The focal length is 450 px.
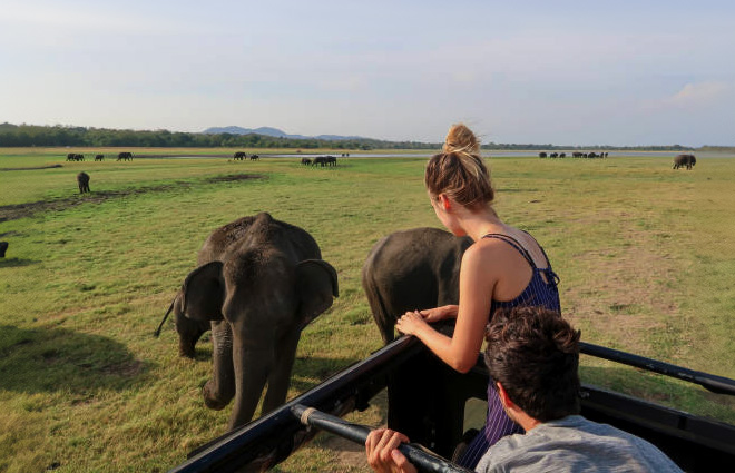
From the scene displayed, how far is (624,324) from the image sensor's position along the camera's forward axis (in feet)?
21.6

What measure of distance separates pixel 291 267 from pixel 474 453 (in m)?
2.40

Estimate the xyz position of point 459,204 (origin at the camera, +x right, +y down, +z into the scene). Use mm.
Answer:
(417, -146, 2045)

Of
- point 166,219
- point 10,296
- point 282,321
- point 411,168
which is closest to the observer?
point 282,321

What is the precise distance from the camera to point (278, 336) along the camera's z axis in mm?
3871

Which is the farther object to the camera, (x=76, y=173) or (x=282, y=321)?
(x=76, y=173)

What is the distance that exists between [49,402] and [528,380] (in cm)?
517

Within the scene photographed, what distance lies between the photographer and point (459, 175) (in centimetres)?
200

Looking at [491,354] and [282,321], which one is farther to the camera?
[282,321]

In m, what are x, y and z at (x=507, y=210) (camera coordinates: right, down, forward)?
(5.27, -0.97, 17.02)

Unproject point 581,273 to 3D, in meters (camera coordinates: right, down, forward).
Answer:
(4.24, 0.73, 8.92)

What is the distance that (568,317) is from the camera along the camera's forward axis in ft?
22.2

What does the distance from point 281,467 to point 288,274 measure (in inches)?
62.9

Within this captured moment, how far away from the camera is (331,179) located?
3147cm

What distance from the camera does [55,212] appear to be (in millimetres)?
17797

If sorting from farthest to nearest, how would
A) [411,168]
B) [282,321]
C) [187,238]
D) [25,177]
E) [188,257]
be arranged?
[411,168] > [25,177] > [187,238] > [188,257] > [282,321]

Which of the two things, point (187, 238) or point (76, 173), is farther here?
point (76, 173)

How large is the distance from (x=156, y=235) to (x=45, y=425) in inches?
366

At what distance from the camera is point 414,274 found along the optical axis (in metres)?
5.22

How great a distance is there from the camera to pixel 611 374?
5.12 m

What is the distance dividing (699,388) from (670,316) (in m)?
2.27

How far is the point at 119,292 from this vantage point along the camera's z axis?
26.7 ft

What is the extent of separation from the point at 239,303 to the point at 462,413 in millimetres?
1896
